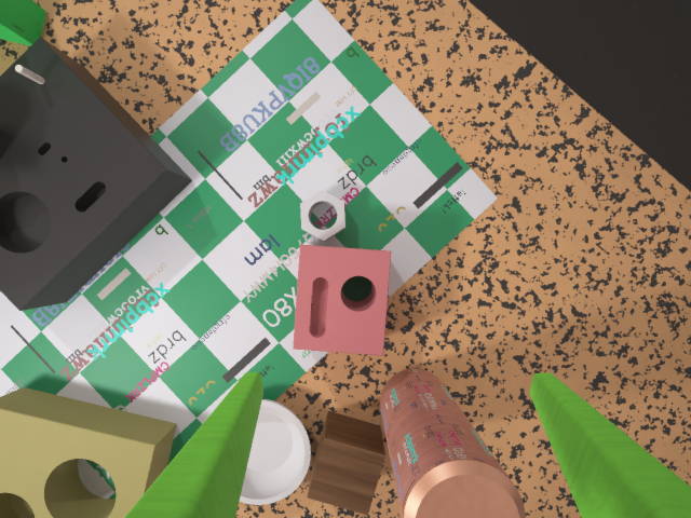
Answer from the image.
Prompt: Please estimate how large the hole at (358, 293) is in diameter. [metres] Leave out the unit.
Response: 0.023

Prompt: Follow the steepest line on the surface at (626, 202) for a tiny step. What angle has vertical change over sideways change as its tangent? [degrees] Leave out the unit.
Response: 0

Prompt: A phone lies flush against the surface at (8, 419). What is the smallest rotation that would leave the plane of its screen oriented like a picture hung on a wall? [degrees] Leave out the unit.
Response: 90

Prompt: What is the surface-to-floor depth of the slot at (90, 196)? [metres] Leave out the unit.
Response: 0.012

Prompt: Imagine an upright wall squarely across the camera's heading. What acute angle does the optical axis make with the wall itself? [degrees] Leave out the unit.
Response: 1

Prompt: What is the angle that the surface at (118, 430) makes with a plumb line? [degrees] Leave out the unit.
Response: 1

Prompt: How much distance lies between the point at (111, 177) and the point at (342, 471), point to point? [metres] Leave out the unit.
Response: 0.249

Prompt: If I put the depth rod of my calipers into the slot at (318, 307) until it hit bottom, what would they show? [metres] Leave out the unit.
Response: 0.007

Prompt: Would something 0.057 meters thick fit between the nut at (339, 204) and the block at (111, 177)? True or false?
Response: True

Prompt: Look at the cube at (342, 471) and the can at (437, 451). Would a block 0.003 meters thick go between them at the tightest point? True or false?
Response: True

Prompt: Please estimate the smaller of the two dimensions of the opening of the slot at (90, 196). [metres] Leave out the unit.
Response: 0.009

